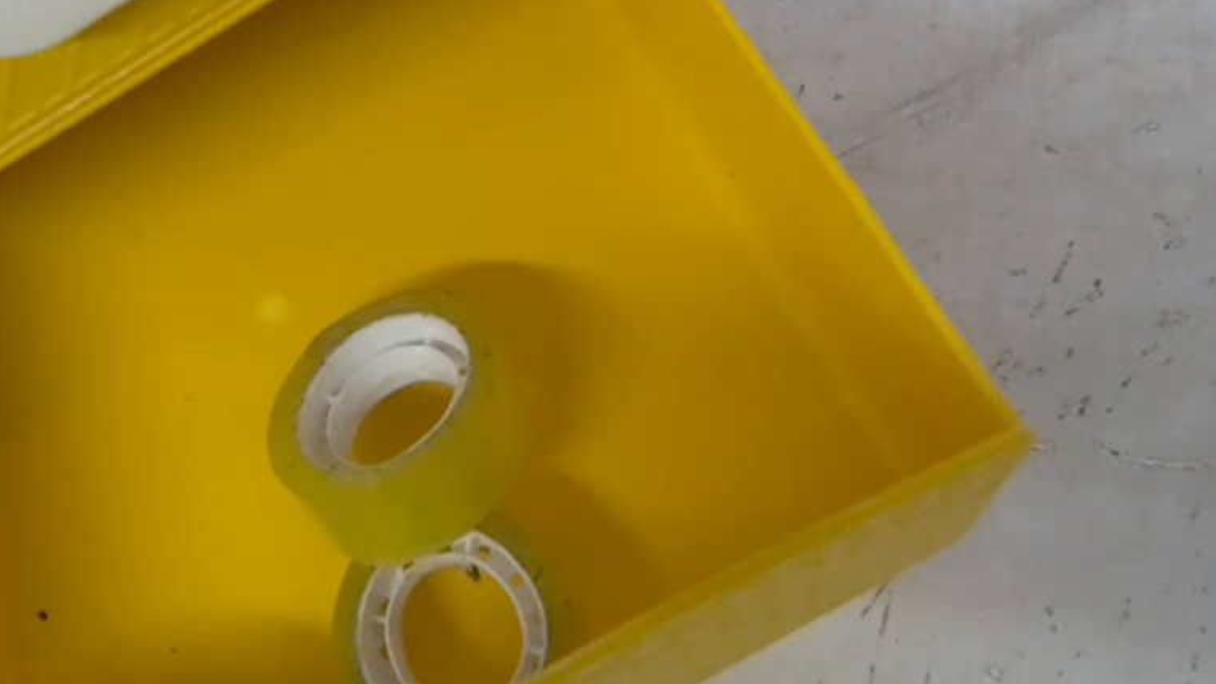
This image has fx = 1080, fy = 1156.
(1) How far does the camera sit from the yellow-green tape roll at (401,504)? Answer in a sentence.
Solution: Along the camera's viewing axis, the yellow-green tape roll at (401,504) is 19.3 cm out.
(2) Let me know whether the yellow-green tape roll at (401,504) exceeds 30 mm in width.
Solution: Yes.
